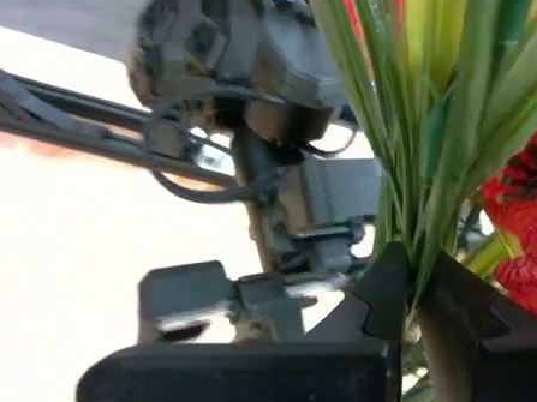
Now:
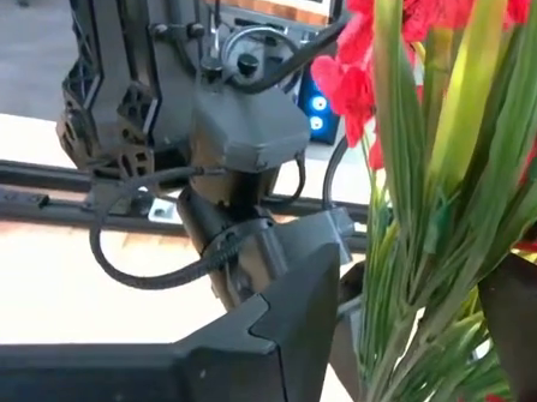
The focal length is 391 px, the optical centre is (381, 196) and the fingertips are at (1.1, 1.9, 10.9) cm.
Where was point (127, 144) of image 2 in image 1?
[191, 77]
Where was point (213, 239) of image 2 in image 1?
[257, 176]
